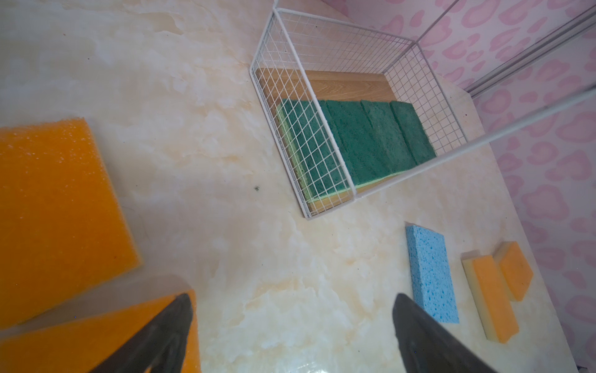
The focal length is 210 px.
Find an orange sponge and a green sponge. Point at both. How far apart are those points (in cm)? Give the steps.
Orange sponge: pixel (67, 246), depth ≈ 13.4 cm
Green sponge: pixel (406, 117), depth ≈ 36.5 cm
Gap in the image plane ≈ 37.9 cm
Depth gap = 36.5 - 13.4 = 23.1 cm
Straight-line distance = sqrt(gap in the image plane^2 + depth gap^2) = sqrt(37.9^2 + 23.1^2) = 44.4 cm
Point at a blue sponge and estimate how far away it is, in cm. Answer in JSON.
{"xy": [429, 263], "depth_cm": 30.4}
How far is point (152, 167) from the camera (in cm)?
18.8
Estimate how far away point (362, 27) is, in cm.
28.7
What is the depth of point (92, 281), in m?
0.14
